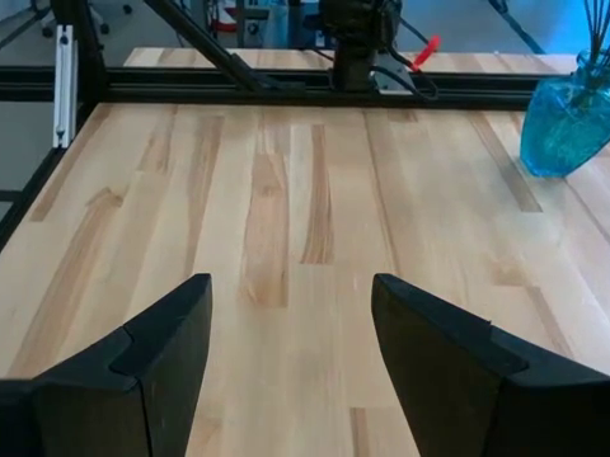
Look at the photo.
How far into the scene is the spot at (254, 427), counting from the camera?
10.9 inches
Looking at this photo, what's the depth of the spot at (505, 248)?
16.2 inches
Find which of the spot at (160, 268) and the spot at (73, 188) lies farther from the camera.
the spot at (73, 188)
I want to know how far the spot at (263, 180) is from the camera.
18.1 inches
For the log: distance between the spot at (505, 248) and the spot at (160, 268)?
12.7 inches
Could you estimate how far the spot at (604, 61) is from the camera?
16.4 inches
